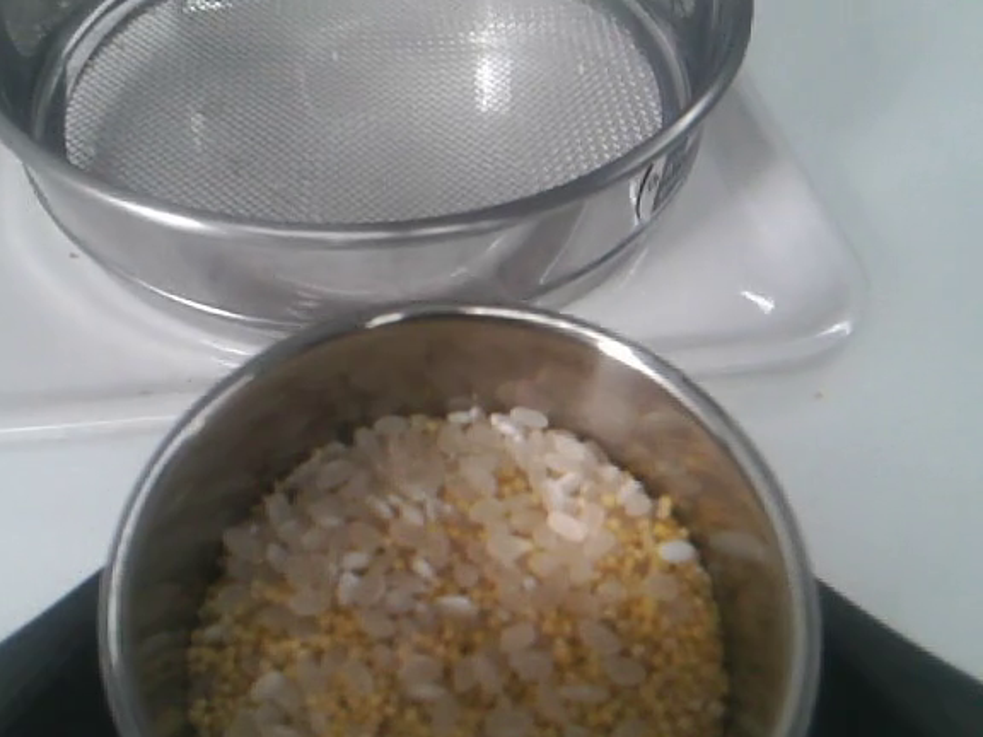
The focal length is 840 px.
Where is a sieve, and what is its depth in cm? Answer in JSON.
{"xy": [272, 162], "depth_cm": 25.7}
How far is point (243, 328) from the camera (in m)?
0.209
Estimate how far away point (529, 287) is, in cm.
20.7
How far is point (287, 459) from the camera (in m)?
0.105
